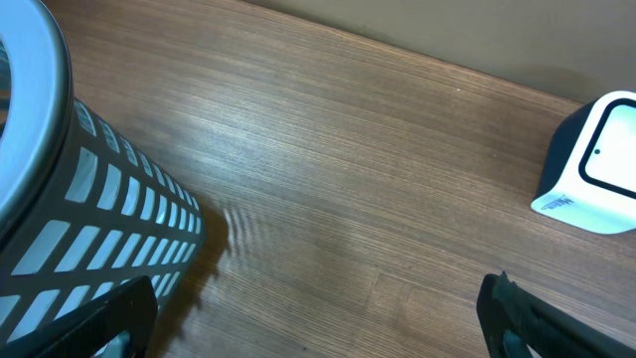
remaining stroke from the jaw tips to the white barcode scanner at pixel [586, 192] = 20.1 cm
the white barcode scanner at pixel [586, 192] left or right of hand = right
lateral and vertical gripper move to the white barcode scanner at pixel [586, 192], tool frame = right by 25.9 cm, down by 7.4 cm
